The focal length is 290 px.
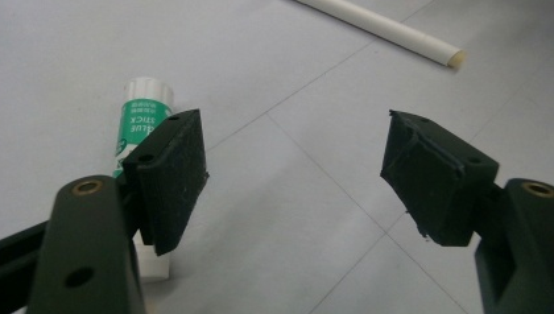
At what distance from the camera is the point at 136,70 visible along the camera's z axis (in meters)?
0.175

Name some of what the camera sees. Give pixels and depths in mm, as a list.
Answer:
- white stick [384,28]: 198 mm
- glue stick [139,118]: 131 mm

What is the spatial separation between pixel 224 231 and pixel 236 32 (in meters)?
0.137

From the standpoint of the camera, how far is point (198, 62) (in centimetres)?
18.2

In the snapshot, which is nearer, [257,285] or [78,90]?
[257,285]

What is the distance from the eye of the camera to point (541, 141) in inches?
6.87

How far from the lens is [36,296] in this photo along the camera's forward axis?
4.4 centimetres

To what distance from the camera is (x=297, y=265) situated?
0.130m

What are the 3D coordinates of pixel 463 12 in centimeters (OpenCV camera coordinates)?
(14.9, -11.5, 22.6)

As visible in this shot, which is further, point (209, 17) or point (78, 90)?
point (209, 17)

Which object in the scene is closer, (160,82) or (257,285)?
(257,285)

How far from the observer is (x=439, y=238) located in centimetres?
7.7

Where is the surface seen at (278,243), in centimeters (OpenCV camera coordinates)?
(0.1, 4.1, 13.4)

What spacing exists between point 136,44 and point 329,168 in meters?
0.148

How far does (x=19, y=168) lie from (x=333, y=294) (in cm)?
16.4

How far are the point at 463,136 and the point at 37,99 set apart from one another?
0.819 feet

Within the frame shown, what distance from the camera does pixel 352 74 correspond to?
7.38 inches

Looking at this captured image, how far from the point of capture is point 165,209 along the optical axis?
0.071 m
